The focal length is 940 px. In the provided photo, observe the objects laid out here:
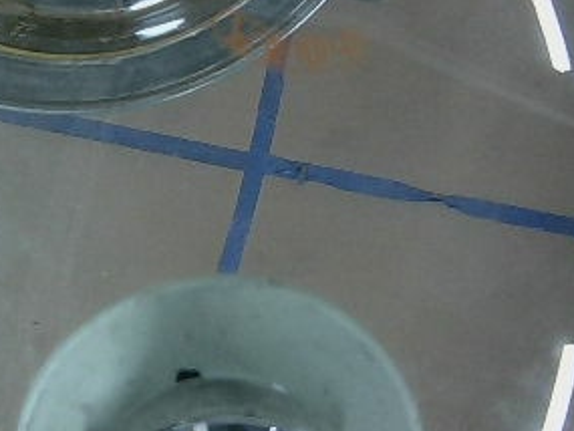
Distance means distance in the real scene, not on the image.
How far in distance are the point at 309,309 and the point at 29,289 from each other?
33.7 centimetres

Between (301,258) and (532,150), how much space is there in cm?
12.6

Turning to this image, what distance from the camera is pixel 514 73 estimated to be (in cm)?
47.1

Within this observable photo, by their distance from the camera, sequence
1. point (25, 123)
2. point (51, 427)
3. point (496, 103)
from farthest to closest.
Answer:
point (496, 103) > point (25, 123) > point (51, 427)

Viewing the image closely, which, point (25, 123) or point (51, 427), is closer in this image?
point (51, 427)

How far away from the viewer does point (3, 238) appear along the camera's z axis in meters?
0.455

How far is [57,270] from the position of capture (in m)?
0.466

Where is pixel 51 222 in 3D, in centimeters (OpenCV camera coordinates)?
(-11.8, 0.4, 45.9)

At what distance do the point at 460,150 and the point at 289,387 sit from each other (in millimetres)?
343

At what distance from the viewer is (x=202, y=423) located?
0.440 feet

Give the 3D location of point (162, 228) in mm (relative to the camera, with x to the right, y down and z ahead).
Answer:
(-63, 7, 474)

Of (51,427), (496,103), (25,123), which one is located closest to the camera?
(51,427)

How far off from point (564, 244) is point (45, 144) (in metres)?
0.268

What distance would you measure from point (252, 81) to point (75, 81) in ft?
0.514

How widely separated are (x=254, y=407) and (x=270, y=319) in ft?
0.061

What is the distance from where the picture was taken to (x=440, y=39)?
1.513 feet

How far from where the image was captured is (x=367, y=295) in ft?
1.637

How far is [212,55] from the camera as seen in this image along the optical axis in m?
0.312

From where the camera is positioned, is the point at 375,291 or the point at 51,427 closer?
the point at 51,427

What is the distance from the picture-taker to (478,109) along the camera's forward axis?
1.558ft

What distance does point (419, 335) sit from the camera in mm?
509

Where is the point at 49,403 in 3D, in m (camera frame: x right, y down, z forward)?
(-0.039, 0.031, 0.152)

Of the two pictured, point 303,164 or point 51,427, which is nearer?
point 51,427
